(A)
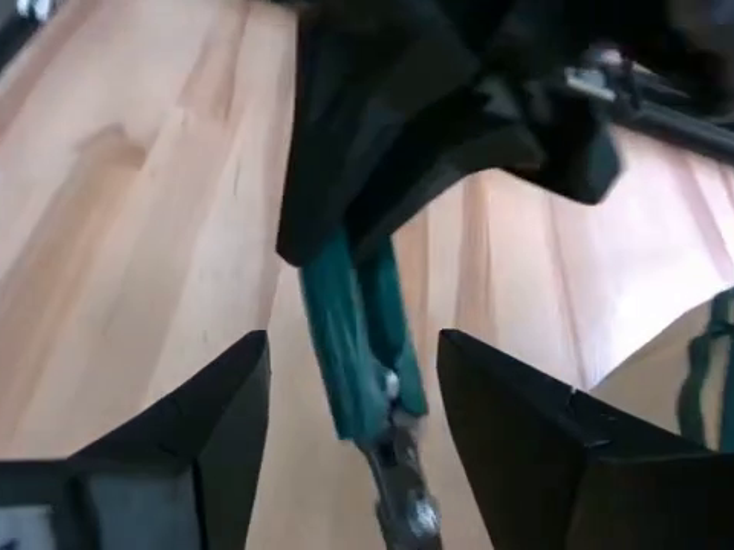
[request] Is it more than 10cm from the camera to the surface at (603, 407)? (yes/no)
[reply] No
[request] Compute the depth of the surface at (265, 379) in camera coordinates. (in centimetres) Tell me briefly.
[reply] 9.3cm or so.
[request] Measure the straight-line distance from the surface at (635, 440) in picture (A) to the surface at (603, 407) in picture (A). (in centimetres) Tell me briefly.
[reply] Just about 1.1cm.
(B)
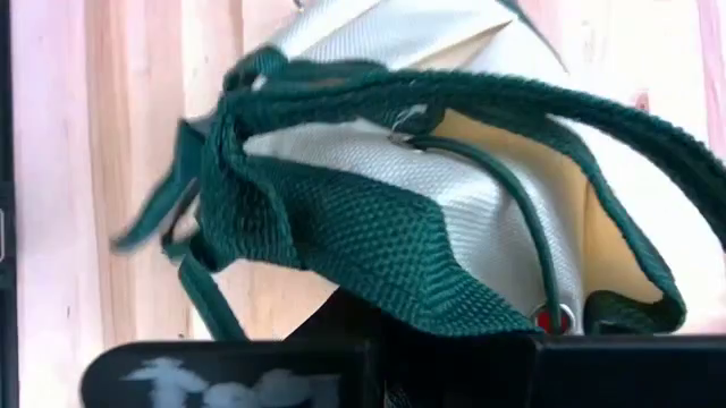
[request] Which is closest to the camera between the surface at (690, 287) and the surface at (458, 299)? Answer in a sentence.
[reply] Pretty sure it's the surface at (458, 299).
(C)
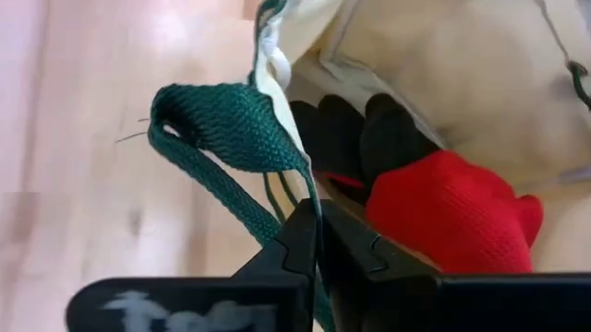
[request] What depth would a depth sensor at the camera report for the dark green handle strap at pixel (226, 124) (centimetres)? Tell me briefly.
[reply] 10.3cm or so.
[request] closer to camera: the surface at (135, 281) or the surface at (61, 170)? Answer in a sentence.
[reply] The surface at (135, 281) is nearer the lens.
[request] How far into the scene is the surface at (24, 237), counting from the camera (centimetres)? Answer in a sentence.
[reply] The surface at (24, 237) sits about 19.2cm away.
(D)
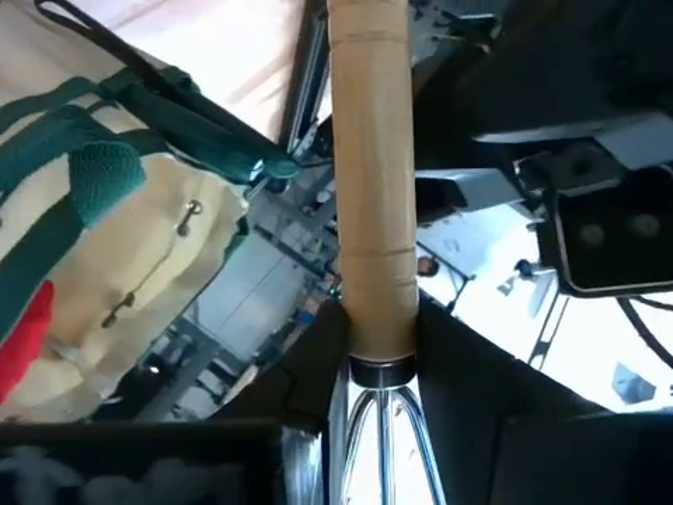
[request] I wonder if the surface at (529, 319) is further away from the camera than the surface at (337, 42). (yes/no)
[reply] Yes
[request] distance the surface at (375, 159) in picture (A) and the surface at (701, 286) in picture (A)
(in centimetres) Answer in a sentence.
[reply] My estimate is 34.2cm.
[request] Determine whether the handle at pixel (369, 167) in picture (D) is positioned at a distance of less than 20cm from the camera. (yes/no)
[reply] Yes
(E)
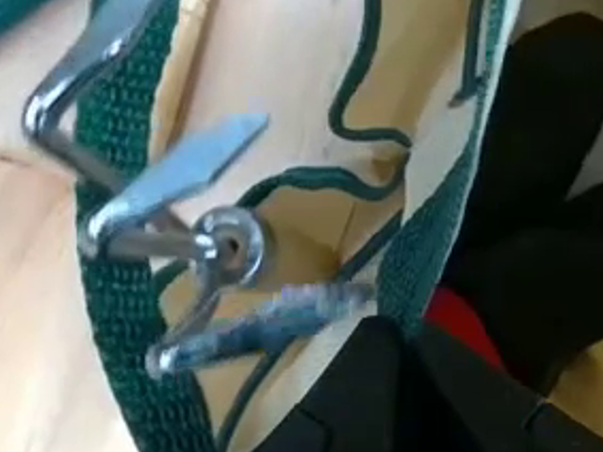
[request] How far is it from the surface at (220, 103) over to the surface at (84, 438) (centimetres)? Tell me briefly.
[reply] Straight line: 13.1cm.
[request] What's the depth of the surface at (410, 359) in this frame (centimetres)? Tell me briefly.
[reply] Close to 9.1cm.
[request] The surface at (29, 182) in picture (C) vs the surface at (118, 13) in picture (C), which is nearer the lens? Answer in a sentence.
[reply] The surface at (29, 182) in picture (C) is closer to the camera.
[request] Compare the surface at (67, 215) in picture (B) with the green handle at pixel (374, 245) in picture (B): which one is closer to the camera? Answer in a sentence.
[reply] That would be the green handle at pixel (374, 245) in picture (B).
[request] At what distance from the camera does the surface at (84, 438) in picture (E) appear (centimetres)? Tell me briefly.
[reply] About 25.5cm from the camera.
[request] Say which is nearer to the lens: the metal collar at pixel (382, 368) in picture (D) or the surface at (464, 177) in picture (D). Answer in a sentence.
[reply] That would be the metal collar at pixel (382, 368) in picture (D).
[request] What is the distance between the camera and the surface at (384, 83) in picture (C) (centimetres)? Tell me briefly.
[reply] 24.1cm.
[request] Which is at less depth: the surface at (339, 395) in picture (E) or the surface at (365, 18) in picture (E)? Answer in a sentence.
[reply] The nearer one is the surface at (339, 395) in picture (E).
